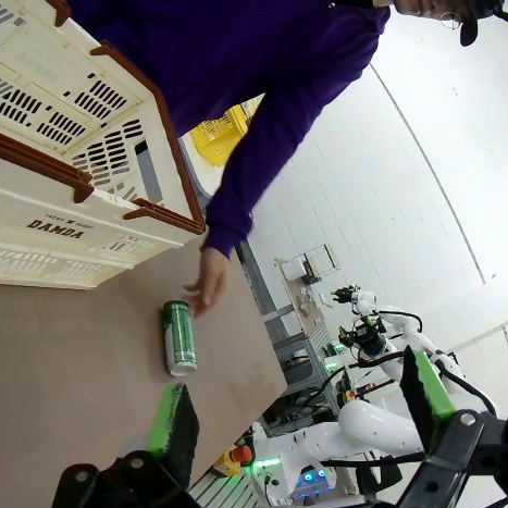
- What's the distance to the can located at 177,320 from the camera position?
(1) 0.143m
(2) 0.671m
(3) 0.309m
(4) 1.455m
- 2
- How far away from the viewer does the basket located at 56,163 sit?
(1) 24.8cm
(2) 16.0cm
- 1
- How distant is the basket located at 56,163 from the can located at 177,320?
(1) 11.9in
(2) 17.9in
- 2
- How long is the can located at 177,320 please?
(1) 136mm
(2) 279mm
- 1
